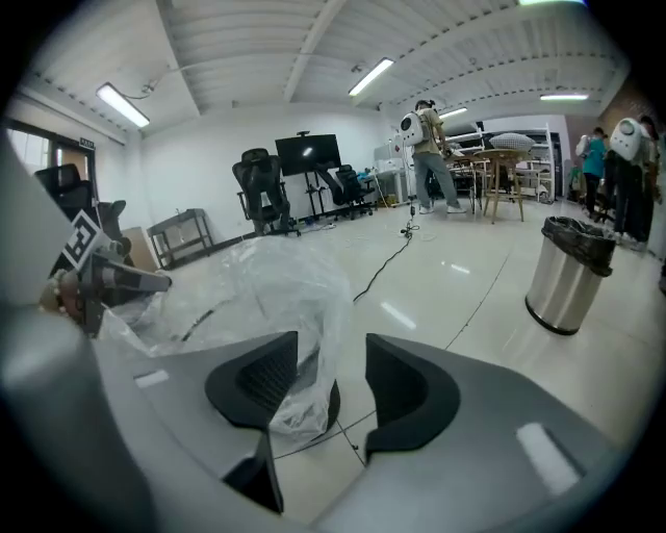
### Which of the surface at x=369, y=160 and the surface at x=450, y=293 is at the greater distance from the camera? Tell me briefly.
The surface at x=369, y=160 is more distant.

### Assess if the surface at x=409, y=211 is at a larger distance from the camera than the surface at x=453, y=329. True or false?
True

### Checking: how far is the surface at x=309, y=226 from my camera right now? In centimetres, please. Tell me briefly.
It's 269 centimetres away.

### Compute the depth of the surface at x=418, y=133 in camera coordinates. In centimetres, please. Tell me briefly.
Close to 141 centimetres.

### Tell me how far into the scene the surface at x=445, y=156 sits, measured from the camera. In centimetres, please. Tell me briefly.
157 centimetres.

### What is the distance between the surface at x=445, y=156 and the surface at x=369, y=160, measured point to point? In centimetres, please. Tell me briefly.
Around 242 centimetres, point to point.

